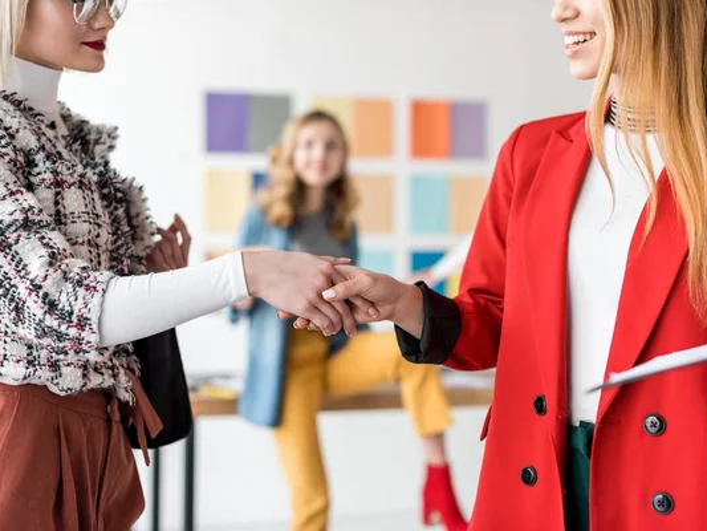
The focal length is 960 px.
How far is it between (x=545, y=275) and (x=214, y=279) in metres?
0.51

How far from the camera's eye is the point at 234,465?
4676mm

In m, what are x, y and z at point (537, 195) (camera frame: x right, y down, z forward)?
(0.30, -0.11, 1.57)

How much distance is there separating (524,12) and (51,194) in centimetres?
419

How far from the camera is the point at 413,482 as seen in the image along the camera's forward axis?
4.97 m

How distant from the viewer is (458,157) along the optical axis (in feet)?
16.7

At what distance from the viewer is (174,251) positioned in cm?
184

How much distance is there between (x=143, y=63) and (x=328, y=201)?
1.39 meters

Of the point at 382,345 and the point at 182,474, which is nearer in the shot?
the point at 382,345

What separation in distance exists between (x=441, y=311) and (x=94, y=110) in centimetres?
333

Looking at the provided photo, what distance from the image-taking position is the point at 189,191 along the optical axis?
4.67 metres

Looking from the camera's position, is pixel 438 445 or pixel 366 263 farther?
pixel 366 263

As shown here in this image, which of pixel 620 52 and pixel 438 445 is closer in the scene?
pixel 620 52

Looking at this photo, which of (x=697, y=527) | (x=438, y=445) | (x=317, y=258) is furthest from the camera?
(x=438, y=445)

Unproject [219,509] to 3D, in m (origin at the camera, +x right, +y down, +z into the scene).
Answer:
(-0.65, 1.19, 4.68)

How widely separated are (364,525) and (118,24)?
9.02 ft

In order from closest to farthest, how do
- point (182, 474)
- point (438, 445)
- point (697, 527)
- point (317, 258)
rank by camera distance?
1. point (697, 527)
2. point (317, 258)
3. point (438, 445)
4. point (182, 474)

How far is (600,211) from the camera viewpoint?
1527mm

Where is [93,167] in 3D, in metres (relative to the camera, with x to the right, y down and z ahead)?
(-0.44, -0.16, 1.61)

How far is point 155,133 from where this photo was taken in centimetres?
462

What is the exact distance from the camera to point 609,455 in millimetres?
1415

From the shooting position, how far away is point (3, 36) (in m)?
1.51

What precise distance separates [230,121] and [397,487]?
2047 millimetres
